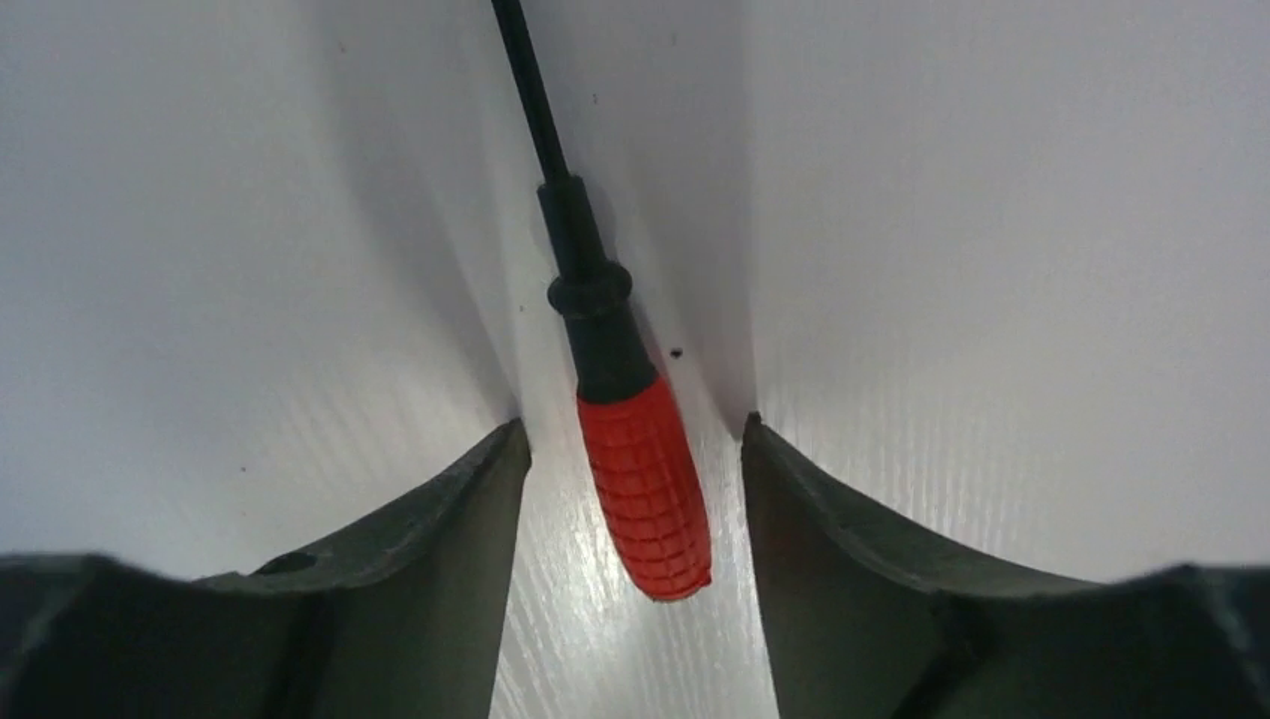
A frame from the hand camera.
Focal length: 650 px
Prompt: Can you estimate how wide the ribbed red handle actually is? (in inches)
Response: 0.9

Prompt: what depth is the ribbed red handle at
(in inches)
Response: 5.3

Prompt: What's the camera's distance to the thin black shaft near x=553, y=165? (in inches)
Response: 4.7

